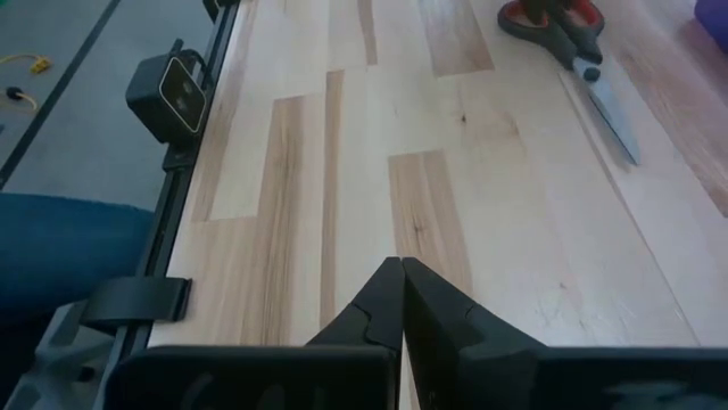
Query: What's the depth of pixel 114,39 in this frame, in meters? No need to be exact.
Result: Around 2.2 meters.
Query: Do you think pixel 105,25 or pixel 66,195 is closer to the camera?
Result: Pixel 66,195.
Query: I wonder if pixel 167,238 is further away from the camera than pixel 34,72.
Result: Nope.
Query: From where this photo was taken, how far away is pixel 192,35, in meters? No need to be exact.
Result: Around 2.1 meters.
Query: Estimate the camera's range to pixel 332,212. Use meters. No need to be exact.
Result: Around 0.2 meters.
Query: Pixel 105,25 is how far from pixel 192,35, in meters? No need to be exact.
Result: Around 0.7 meters.
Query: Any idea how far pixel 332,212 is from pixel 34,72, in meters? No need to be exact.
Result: Around 2.8 meters.
